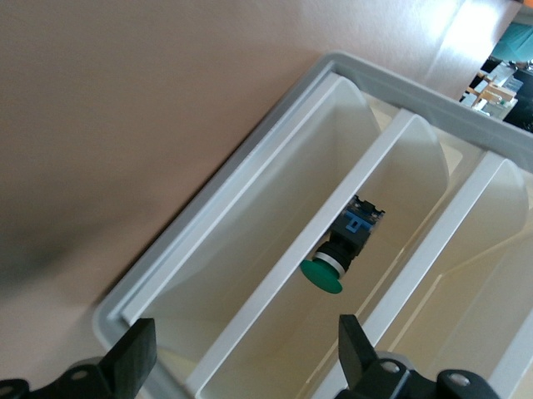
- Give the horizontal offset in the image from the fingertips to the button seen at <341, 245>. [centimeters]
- 6.8 cm to the right.
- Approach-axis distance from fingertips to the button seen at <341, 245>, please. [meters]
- ~0.094 m.
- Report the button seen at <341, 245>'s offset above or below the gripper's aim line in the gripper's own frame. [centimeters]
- 2.0 cm up.
